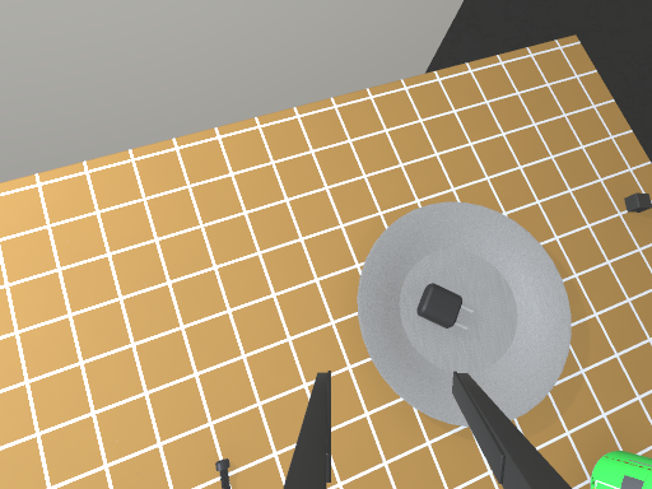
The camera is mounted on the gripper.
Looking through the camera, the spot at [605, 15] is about 70 inches away.
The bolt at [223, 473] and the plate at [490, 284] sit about 13 inches from each other.
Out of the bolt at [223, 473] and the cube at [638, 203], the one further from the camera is the cube.
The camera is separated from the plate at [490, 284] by 18 inches.
